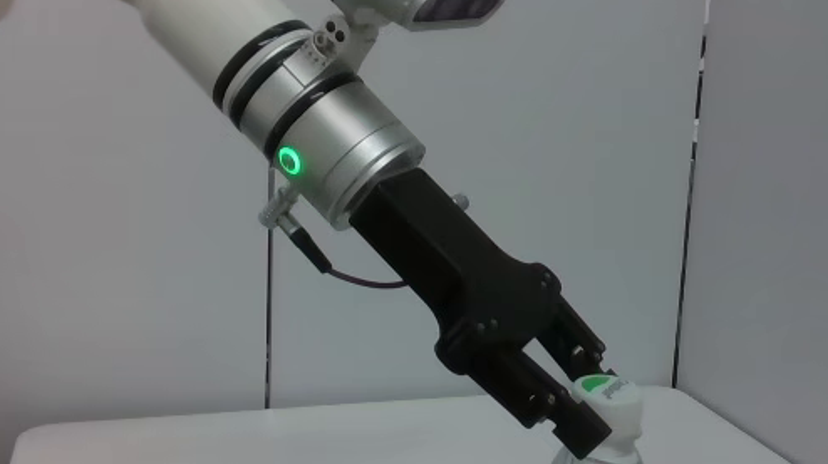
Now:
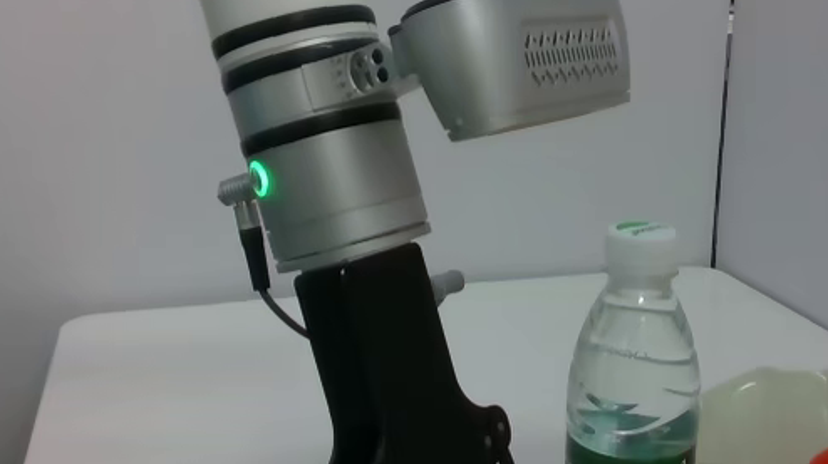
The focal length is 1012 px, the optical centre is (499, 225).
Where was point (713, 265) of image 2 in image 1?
[674, 384]
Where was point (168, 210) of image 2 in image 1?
[135, 320]
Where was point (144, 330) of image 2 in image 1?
[104, 443]
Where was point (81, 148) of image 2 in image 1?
[52, 257]
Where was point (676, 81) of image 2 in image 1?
[641, 203]
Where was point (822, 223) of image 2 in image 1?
[780, 351]
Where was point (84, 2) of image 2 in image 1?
[65, 116]
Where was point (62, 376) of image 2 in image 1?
out of view
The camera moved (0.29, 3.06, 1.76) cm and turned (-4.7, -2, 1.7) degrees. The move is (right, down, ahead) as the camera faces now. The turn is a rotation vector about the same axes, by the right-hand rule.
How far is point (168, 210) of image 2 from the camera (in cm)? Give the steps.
In image 1: (135, 320)
Lens distortion: small
Corrected for the turn = (135, 320) rotated by (4.7, 2, -1.7) degrees = (178, 246)
Shift in y = 246 − 210 = 36 px
Pixels from centre = 246 − 225 = 21 px
Depth = (focal length × move down − pixels from centre × move ahead) ÷ shift = (1012 × 3.06 − 21 × 1.76) ÷ 36 = (3096.72 − 36.96) ÷ 36 = 3059.76 ÷ 36 = 85.0 cm
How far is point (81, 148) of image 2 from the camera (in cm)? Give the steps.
In image 1: (52, 257)
Lens distortion: small
Corrected for the turn = (52, 257) rotated by (4.7, 2, -1.7) degrees = (93, 187)
Shift in y = 187 − 148 = 39 px
Pixels from centre = 187 − 225 = -38 px
Depth = (focal length × move down − pixels from centre × move ahead) ÷ shift = (1012 × 3.06 − (-38) × 1.76) ÷ 39 = (3096.72 − (-66.88)) ÷ 39 = 3163.6 ÷ 39 = 81.1 cm
